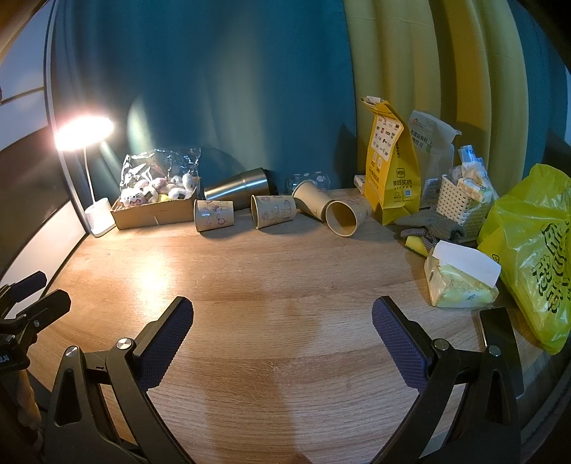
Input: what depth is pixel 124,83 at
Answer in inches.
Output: approximately 13.5in
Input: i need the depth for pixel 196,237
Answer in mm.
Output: approximately 451mm
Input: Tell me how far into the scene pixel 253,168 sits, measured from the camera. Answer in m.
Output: approximately 0.568m
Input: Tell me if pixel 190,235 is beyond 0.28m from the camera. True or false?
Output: true
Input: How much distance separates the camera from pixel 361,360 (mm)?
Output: approximately 223mm
